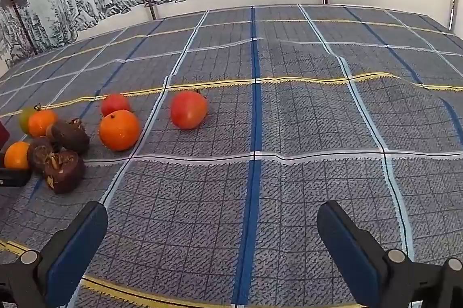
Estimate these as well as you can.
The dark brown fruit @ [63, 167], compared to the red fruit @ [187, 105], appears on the left side in the image.
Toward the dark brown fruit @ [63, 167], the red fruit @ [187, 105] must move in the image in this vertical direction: down.
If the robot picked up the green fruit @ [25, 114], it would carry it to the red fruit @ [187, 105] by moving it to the right in the frame.
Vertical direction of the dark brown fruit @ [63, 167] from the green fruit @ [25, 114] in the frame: down
